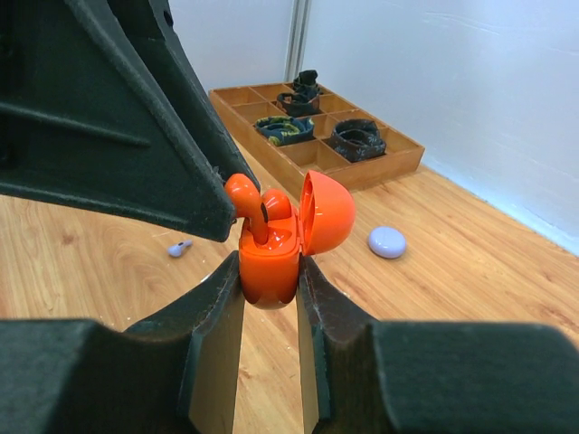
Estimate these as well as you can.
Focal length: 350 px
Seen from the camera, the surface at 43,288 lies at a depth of 356 millimetres.
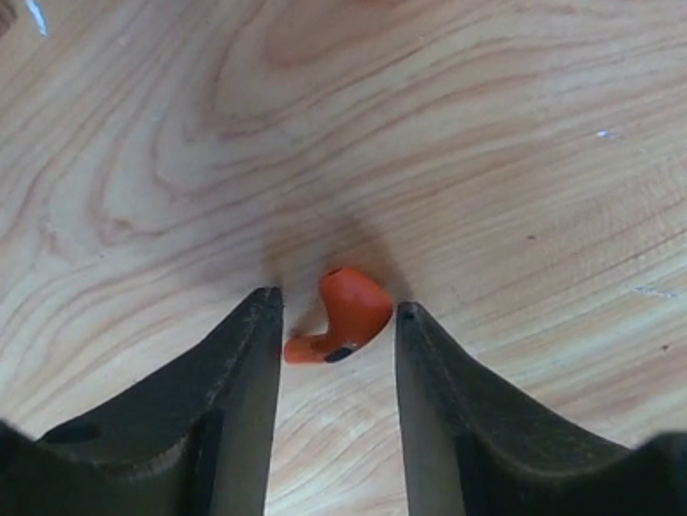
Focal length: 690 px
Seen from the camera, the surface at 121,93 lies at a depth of 123 millimetres.
